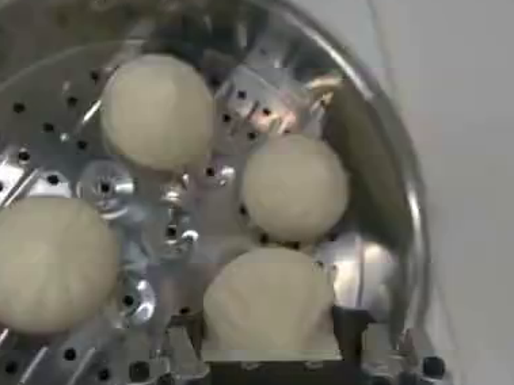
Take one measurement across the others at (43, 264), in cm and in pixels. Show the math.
True size ≈ 6.9 cm
Endpoints: (43, 197), (43, 334)
Apparent size = 334 - 197 = 137 px
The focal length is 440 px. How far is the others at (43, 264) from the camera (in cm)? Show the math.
Depth = focal length · true size / apparent size = 440 · 6.9 / 137 = 22.2 cm
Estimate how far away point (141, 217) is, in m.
0.285
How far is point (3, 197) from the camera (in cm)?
26.2
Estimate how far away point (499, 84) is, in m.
0.490
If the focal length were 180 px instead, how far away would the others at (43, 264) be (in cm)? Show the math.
Depth = focal length · true size / apparent size = 180 · 6.9 / 137 = 9.1 cm
